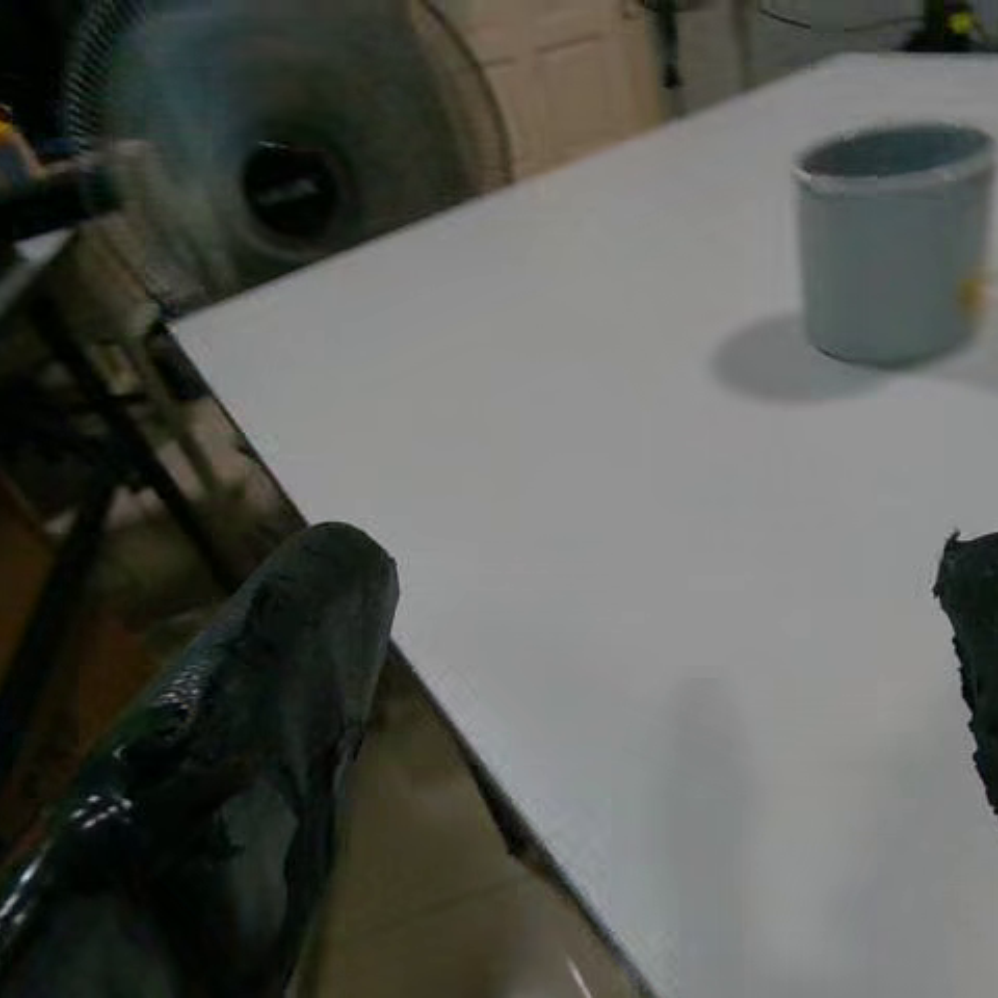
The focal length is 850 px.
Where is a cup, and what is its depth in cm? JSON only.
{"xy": [890, 196], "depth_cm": 31.2}
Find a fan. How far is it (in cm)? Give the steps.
Pixel: (267, 134)
Edge pixels: (103, 168), (459, 41)
Apparent size = √((459 − 103)² + (168 − 41)²) = 378 px
True size ≈ 38.4 cm
Depth = focal length × true size / apparent size = 850 × 38.4 / 378 = 86.3 cm
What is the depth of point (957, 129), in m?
0.34
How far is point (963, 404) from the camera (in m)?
0.32
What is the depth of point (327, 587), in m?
0.08
